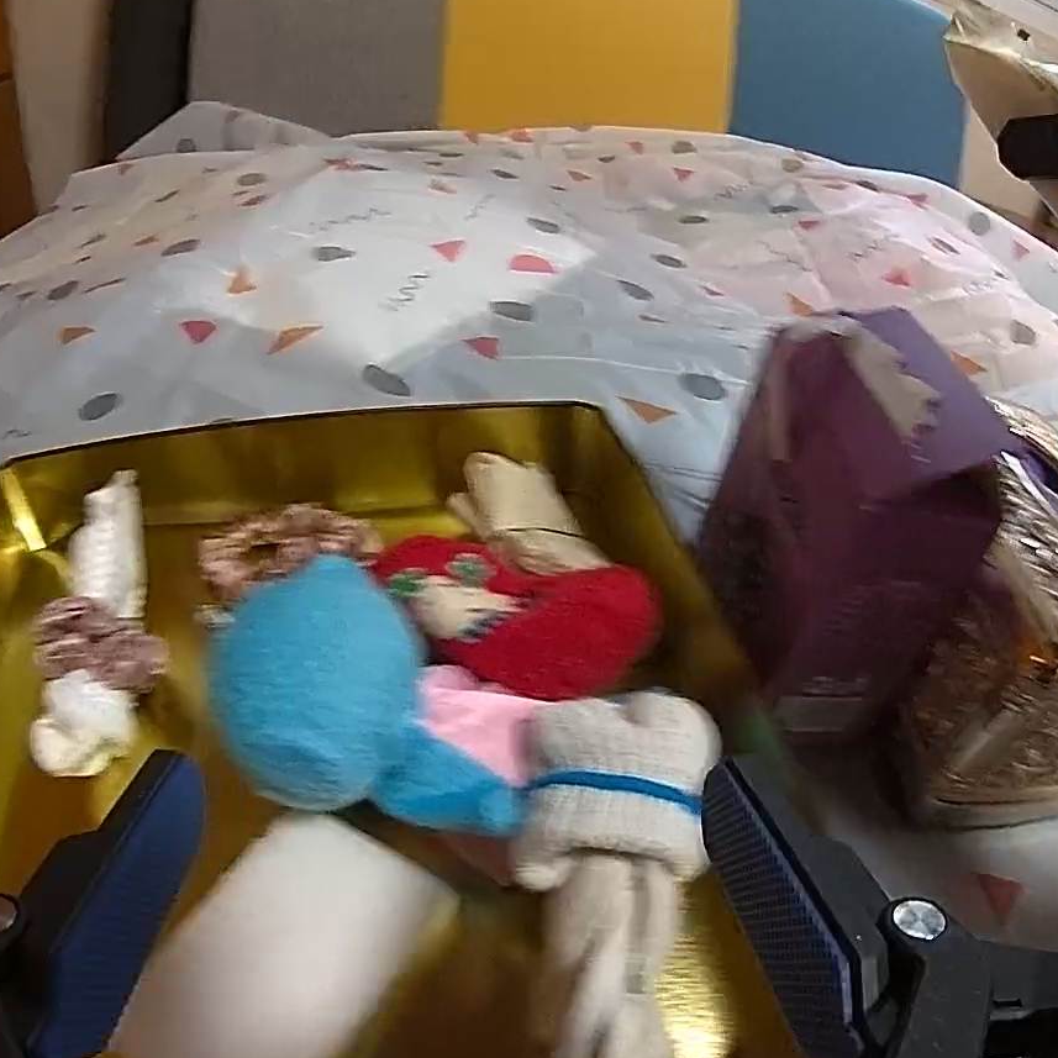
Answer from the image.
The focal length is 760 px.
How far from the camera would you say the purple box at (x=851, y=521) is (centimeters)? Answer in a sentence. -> The purple box at (x=851, y=521) lies at roughly 19.4 cm from the camera.
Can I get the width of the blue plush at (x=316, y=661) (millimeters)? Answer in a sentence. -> A gripper closing on the blue plush at (x=316, y=661) needs an opening of about 50 mm.
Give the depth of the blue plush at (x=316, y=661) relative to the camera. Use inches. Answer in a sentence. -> The blue plush at (x=316, y=661) appears at a camera distance of 7.7 in.
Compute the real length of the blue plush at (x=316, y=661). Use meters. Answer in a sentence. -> The longest visible dimension of the blue plush at (x=316, y=661) is 0.077 m.
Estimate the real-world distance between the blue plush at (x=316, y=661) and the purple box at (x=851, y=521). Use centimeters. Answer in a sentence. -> The actual distance between the blue plush at (x=316, y=661) and the purple box at (x=851, y=521) is close to 15.3 cm.
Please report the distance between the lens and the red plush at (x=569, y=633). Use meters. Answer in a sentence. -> In this image, the depth of the red plush at (x=569, y=633) is roughly 0.236 m.
